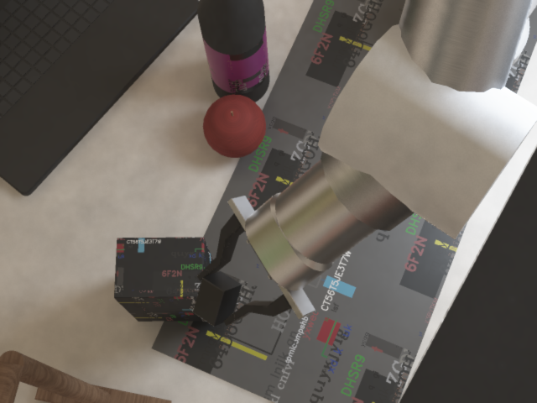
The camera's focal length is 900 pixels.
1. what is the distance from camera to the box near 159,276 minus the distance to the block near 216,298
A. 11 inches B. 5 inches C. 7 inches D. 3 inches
C. 7 inches
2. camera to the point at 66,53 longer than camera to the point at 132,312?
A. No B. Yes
B. Yes
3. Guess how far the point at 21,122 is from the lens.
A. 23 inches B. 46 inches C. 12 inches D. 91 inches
B. 46 inches
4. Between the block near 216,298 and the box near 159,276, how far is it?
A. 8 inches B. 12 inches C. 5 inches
A. 8 inches
